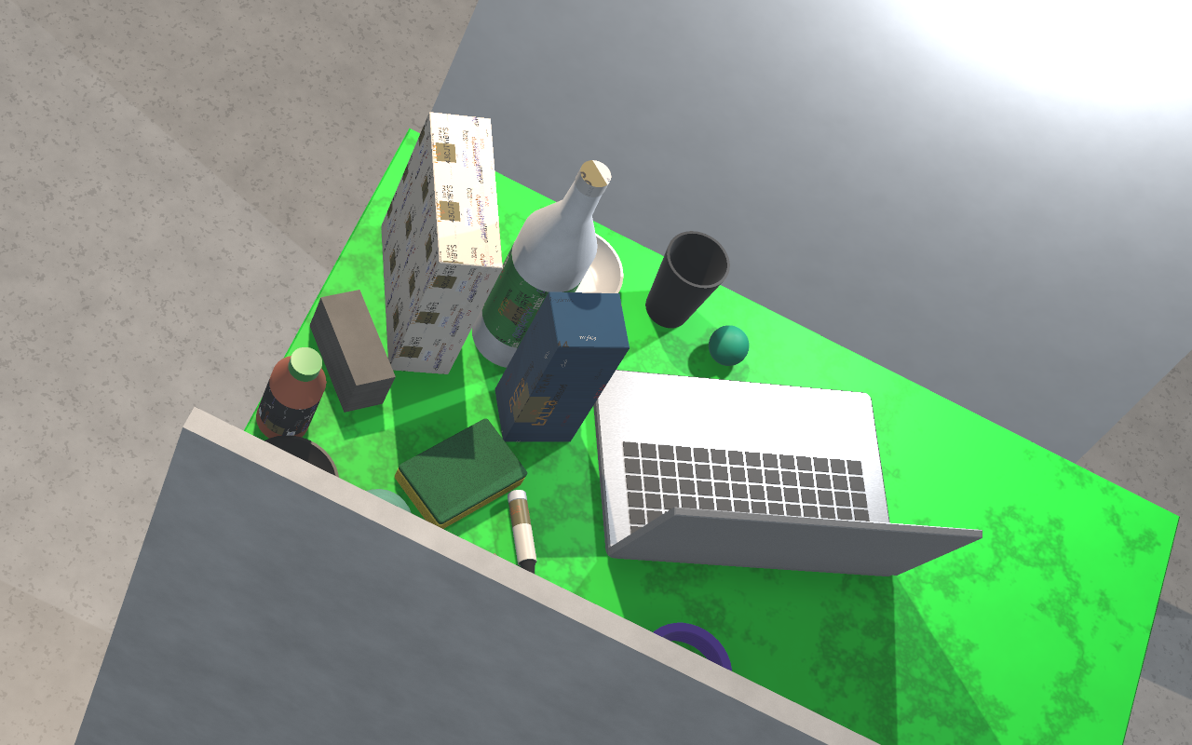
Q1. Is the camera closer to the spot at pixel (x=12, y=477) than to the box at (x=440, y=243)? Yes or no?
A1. No

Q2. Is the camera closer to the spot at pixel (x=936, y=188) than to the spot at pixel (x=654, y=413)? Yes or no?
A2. No

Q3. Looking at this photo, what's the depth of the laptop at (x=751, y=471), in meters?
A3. About 2.45 m.

